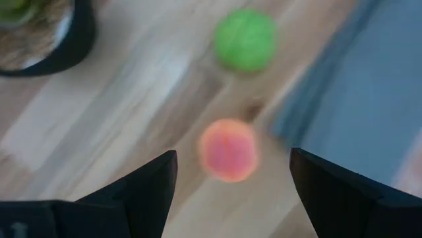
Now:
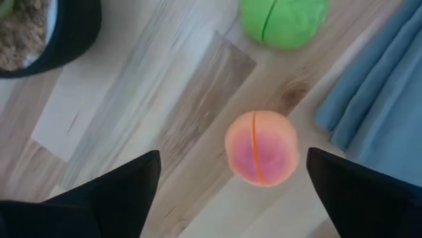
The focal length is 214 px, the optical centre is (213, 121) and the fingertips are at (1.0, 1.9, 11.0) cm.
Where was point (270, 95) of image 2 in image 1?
[234, 110]
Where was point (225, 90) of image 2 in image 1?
[198, 105]
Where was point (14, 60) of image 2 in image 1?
[14, 62]
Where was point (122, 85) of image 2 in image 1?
[107, 97]
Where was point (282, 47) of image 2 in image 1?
[244, 69]
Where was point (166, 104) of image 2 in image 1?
[146, 114]
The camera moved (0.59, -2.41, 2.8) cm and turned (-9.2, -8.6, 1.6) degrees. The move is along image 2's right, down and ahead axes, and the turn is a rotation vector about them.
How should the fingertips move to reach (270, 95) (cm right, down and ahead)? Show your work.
In image 1: (234, 110)
Lens distortion: small
With the camera's turn undone = (234, 110) rotated by (9.2, 8.6, -1.6) degrees = (267, 73)
Parallax in y = 73 - 95 = -22 px
Pixels from centre = 73 - 121 = -48 px
Depth = (focal length · move down - pixels from centre · move ahead) / parallax = (214 · (-2.41) - (-48) · 2.8) / (-22) = (-515.74 - (-134.4)) / (-22) = -381.34 / (-22) = 17.3 cm
Right of the camera = (x - centre x) · depth / focal length = (270 - 213) · 17.3 / 214 = 4.6 cm
Down from the camera = (y - centre y) · depth / focal length = (95 - 121) · 17.3 / 214 = -2.1 cm
From the fingertips = (right, down, depth) - fingertips = (4.6, -2.1, 17.3) - (1.0, 1.9, 11.0) = (3.6, -4.0, 6.3) cm
Between the fingers? no
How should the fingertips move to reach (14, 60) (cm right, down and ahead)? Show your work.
In image 1: (14, 62)
Lens distortion: small
With the camera's turn undone = (14, 62) rotated by (9.2, 8.6, -1.6) degrees = (57, 37)
Parallax in x = 57 - 14 = 43 px
Pixels from centre = 57 - 213 = -156 px
Depth = (focal length · move right - pixels from centre · move ahead) / parallax = (214 · 0.59 - (-156) · 2.8) / 43 = (126.26 - (-436.8)) / 43 = 563.06 / 43 = 13.1 cm
Right of the camera = (x - centre x) · depth / focal length = (14 - 213) · 13.1 / 214 = -12.2 cm
Down from the camera = (y - centre y) · depth / focal length = (60 - 121) · 13.1 / 214 = -3.7 cm
From the fingertips = (right, down, depth) - fingertips = (-12.2, -3.7, 13.1) - (1.0, 1.9, 11.0) = (-13.2, -5.6, 2.1) cm
Between the fingers? no
